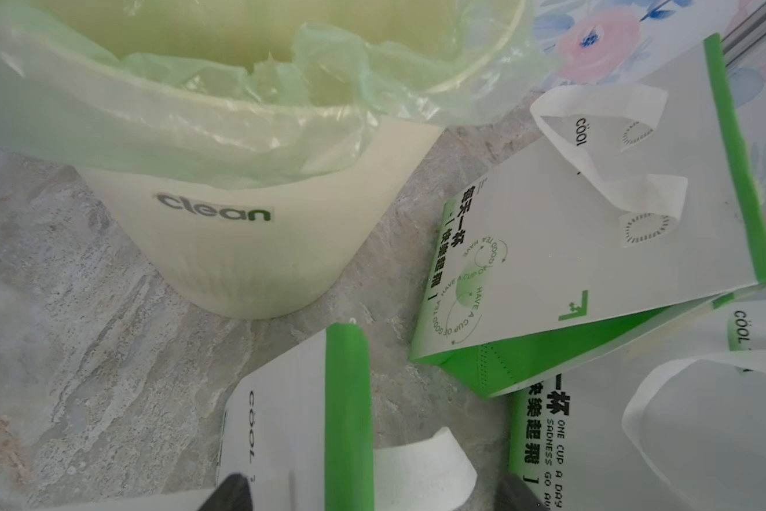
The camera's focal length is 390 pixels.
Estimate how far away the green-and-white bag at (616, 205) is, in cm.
29.1
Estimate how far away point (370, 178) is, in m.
0.174
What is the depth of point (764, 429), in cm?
26.5
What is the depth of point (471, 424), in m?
0.411
